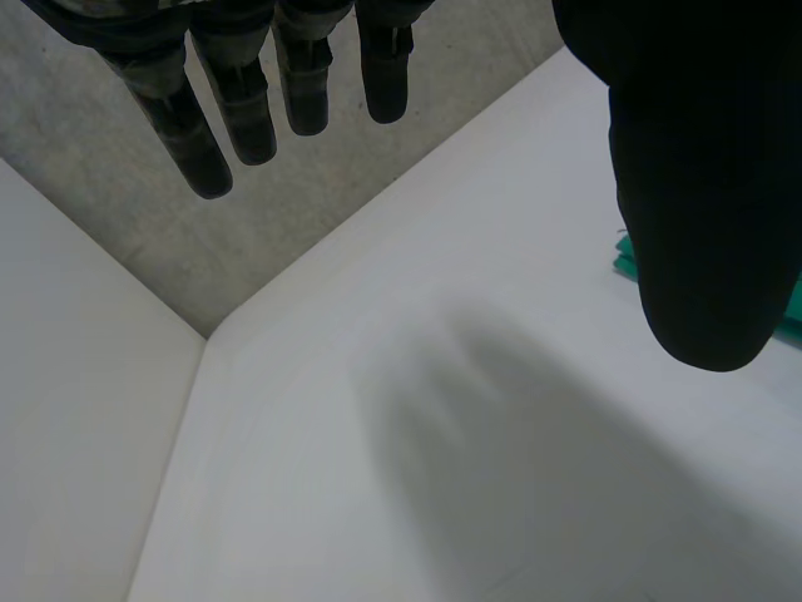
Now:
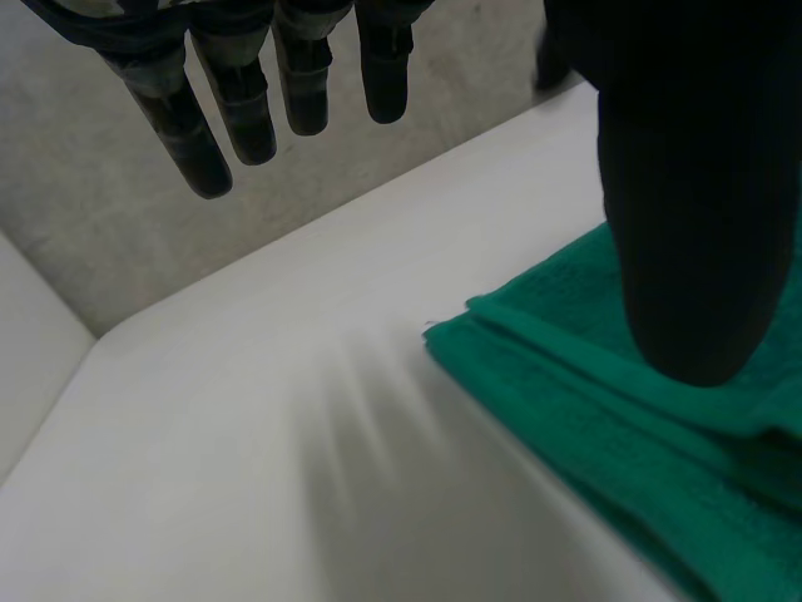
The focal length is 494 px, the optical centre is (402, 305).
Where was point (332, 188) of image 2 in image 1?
[411, 141]
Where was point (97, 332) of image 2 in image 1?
[205, 333]
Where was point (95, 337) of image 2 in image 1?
[205, 338]
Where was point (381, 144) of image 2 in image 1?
[456, 81]
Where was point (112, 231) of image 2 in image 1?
[200, 228]
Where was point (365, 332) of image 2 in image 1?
[517, 272]
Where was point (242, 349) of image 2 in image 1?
[369, 318]
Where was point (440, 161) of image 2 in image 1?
[525, 85]
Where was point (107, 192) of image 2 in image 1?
[189, 189]
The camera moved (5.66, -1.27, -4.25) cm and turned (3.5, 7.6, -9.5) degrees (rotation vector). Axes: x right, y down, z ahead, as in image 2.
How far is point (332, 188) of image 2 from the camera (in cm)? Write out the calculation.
Same point in image 1: (411, 141)
Lens distortion: small
Corrected for the turn = (411, 141) rotated by (-3.5, -7.6, 9.5) degrees = (370, 172)
Parallax in x = 370 - 332 = 38 px
Pixels from centre = 370 - 402 = -32 px
Depth = (focal length * move right - pixels from centre * move ahead) / parallax = (494 * 5.66 - (-32) * (-4.25)) / 38 = (2796.04 - 136) / 38 = 2660.04 / 38 = 70.0 cm
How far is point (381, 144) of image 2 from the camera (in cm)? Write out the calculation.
Same point in image 1: (456, 81)
Lens distortion: small
Corrected for the turn = (456, 81) rotated by (-3.5, -7.6, 9.5) degrees = (423, 125)
Parallax in x = 423 - 381 = 42 px
Pixels from centre = 423 - 402 = 21 px
Depth = (focal length * move right - pixels from centre * move ahead) / parallax = (494 * 5.66 - 21 * (-4.25)) / 42 = (2796.04 - (-89.25)) / 42 = 2885.29 / 42 = 68.7 cm
